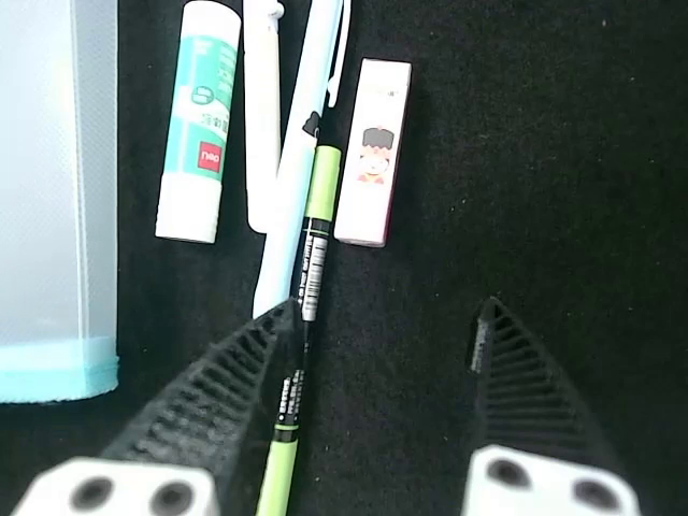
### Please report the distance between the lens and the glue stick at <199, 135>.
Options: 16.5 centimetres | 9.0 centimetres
16.5 centimetres

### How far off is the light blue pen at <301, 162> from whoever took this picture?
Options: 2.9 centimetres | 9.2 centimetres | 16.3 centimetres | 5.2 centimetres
16.3 centimetres

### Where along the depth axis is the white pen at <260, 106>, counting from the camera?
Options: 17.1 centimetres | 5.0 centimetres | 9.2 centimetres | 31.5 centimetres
17.1 centimetres

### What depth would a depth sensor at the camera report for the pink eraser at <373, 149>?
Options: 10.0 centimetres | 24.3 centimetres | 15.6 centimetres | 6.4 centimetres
15.6 centimetres

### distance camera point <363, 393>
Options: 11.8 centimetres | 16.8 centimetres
16.8 centimetres

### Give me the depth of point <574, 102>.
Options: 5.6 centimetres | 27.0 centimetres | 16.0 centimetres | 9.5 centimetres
16.0 centimetres

